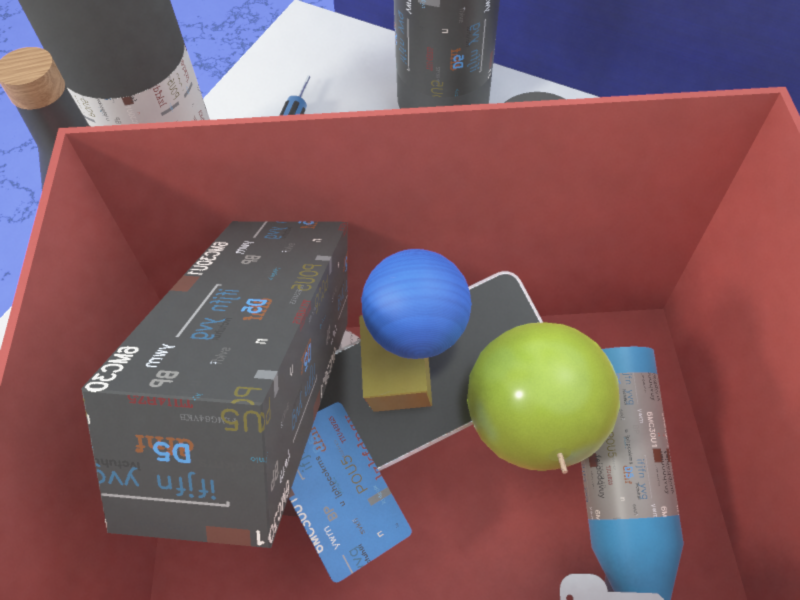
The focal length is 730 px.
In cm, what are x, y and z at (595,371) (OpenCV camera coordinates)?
(9.7, 3.5, 36.3)

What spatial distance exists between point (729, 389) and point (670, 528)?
10.9cm

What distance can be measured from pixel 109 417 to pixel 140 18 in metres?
0.284

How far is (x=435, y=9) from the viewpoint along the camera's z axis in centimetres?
56.8

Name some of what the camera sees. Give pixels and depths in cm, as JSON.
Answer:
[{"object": "box", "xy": [222, 386], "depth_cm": 27.9}]

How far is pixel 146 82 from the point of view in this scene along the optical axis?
0.484 metres

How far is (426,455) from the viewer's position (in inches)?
20.01

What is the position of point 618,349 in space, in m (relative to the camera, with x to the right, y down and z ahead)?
(0.126, 0.029, 0.423)

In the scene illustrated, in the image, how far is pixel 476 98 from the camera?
0.657m

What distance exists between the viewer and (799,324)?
37.7cm

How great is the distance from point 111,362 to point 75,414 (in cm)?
9.9

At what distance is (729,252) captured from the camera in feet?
1.477

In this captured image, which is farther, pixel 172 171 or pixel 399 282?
pixel 172 171

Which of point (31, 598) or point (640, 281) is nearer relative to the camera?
point (31, 598)

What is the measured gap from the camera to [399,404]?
41.1 cm

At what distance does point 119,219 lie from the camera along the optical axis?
0.440 meters

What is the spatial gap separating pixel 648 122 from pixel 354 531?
273 mm

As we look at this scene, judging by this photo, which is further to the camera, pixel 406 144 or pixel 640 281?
pixel 640 281
